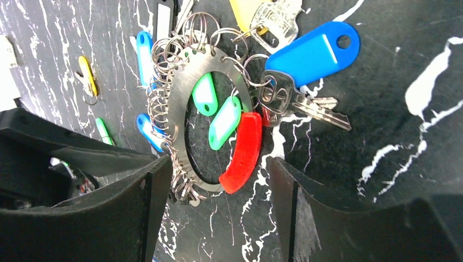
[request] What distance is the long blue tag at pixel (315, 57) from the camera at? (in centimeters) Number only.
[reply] 11.3
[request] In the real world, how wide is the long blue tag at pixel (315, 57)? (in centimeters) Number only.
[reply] 2.2
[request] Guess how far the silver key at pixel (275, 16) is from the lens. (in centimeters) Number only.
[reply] 11.9
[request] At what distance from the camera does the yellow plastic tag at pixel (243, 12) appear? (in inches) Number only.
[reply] 5.0
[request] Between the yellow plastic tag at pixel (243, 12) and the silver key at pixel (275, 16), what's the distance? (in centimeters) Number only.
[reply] 1.9
